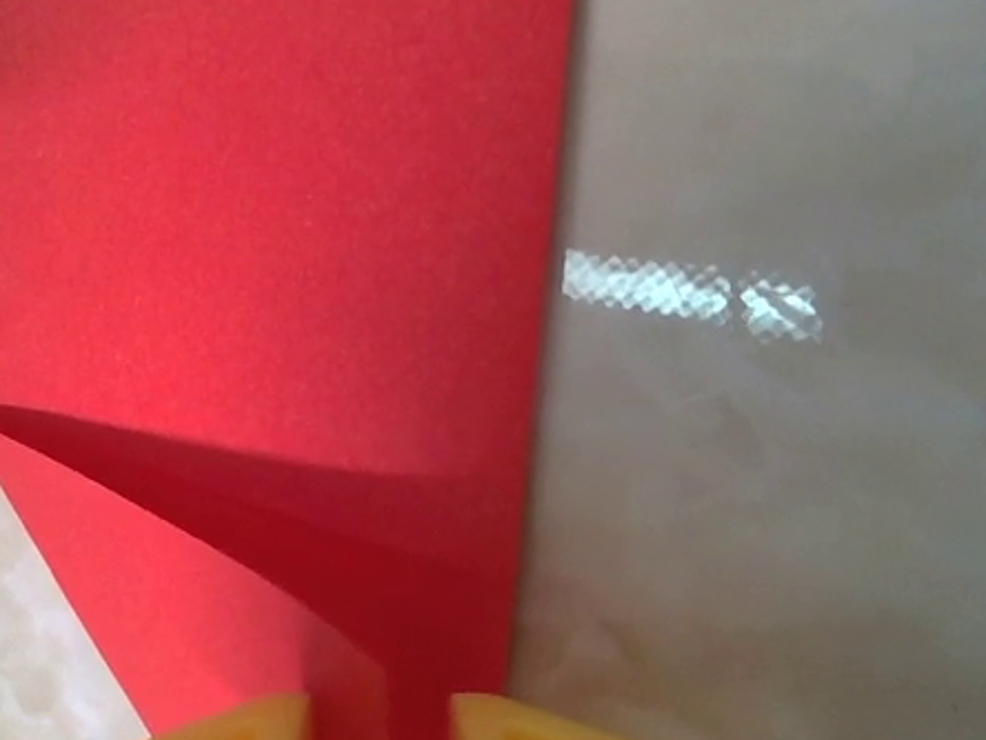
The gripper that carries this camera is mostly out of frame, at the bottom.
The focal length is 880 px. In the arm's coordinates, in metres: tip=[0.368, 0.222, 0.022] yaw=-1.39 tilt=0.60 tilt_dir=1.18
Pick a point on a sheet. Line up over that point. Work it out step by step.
Sheet: at (245, 152)
Going straight down, the gripper lands at: (421, 701)
Error right in the image: about -0.020 m
Error up in the image: about 0.063 m
Image right, in the arm's axes = (cos(yaw), sin(yaw)) = (cos(-1.39), sin(-1.39)) = (0.180, -0.984)
Image up, in the arm's axes = (-sin(yaw), cos(yaw)) = (0.984, 0.180)
Move = error right * image right + error up * image up = -0.020 * (0.180, -0.984) + 0.063 * (0.984, 0.180) = (0.058, 0.031) m
Goal = tip + move = (0.368, 0.222) + (0.058, 0.031) = (0.426, 0.253) m
Distance to move = sqrt(0.058^2 + 0.031^2) = 0.066 m
Lined up before the move (within 0.02 m)? 0.066 >= 0.02, so no
